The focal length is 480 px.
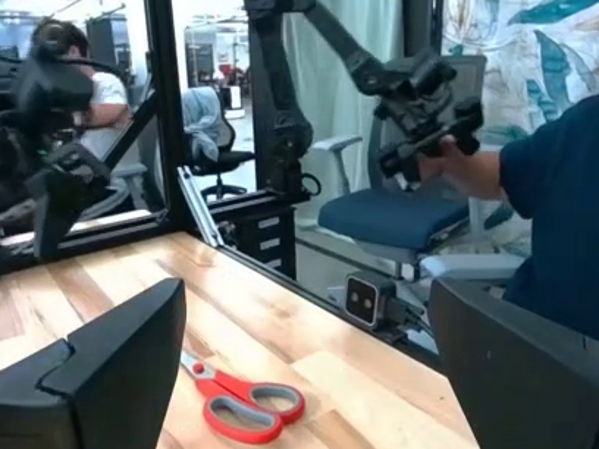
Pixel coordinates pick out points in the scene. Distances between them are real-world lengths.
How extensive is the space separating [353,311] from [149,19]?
0.520 meters

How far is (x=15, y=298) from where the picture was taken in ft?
1.886

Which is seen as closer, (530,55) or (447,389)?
(447,389)

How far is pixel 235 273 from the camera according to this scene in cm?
63.6

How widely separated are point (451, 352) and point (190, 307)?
480 millimetres

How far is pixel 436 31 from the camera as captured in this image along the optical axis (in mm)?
2160

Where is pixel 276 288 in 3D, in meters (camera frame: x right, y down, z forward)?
(-0.029, 0.079, 0.589)

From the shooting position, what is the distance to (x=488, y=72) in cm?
207.6

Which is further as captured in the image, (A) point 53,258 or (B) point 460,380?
(A) point 53,258

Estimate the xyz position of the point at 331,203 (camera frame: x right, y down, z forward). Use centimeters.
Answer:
(12.8, -9.0, 201.7)

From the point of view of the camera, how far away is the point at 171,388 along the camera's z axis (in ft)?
0.308

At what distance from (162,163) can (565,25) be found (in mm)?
1776

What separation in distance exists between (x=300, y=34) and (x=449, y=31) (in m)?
1.119

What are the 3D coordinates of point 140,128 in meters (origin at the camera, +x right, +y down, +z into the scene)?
(-0.251, -0.151, 0.732)

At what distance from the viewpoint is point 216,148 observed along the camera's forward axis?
3719mm

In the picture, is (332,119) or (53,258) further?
(332,119)

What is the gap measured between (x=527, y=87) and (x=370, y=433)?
1.995m

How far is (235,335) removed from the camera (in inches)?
19.27

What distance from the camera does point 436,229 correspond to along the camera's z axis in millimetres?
1781

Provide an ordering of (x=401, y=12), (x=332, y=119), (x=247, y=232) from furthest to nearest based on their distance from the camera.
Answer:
(x=332, y=119) > (x=401, y=12) > (x=247, y=232)

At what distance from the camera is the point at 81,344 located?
0.070 meters

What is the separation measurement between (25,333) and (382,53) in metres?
2.252

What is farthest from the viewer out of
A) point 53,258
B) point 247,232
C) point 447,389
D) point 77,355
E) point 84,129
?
point 247,232
